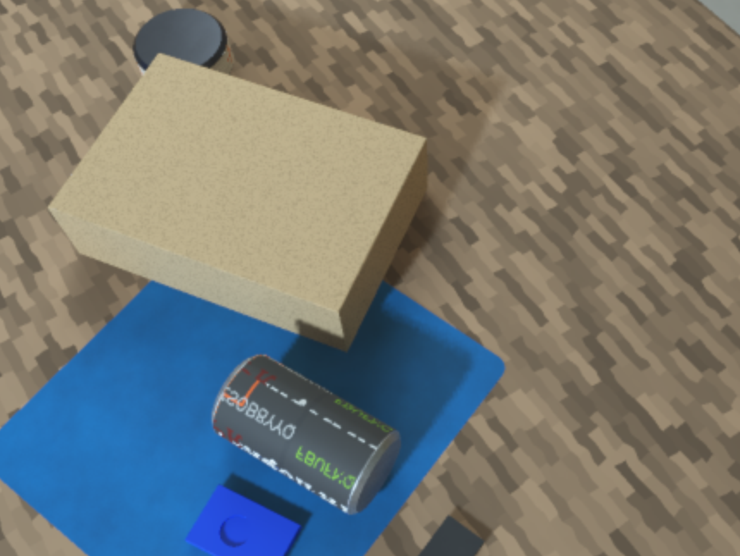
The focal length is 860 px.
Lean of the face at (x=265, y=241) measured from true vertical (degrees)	90
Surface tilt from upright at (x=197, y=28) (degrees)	90
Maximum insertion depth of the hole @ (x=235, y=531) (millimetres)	3
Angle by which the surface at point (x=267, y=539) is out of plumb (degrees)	90
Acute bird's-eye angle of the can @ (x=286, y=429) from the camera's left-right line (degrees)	33
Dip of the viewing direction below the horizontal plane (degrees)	60
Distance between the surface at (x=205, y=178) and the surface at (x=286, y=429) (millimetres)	218
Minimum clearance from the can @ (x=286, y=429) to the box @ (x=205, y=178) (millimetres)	39
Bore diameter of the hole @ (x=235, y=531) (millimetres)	22
